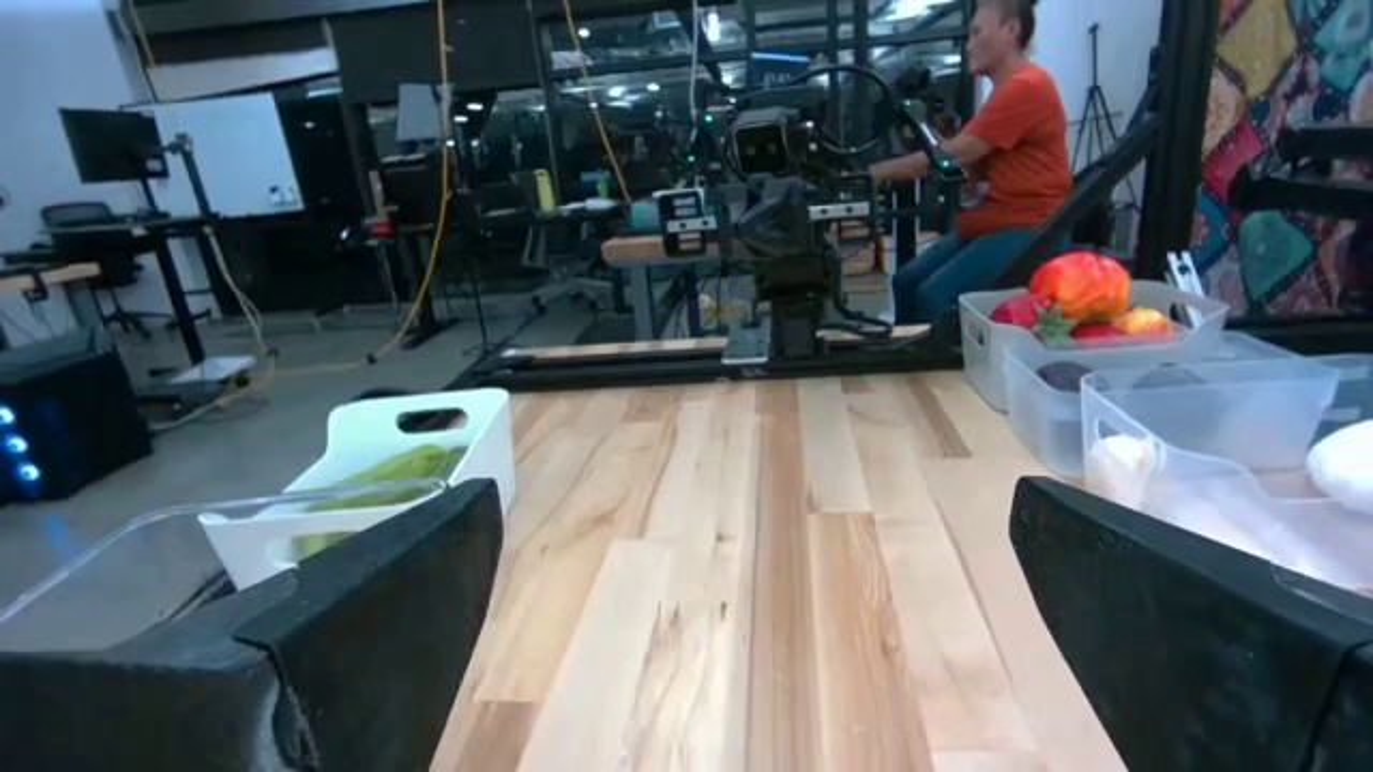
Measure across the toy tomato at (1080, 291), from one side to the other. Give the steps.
Real span ~ 6.2 cm
Edge pixels: (1080, 251), (1080, 320)
Apparent span = 320 - 251 = 69 px
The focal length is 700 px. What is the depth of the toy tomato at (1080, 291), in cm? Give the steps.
Distance = focal length * real span / apparent span = 700 * 6.2 / 69 = 62.9 cm
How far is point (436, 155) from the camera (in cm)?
381.3
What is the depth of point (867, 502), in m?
0.491
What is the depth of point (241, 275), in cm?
439.8
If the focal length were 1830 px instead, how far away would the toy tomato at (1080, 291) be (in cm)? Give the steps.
Distance = focal length * real span / apparent span = 1830 * 6.2 / 69 = 164.4 cm
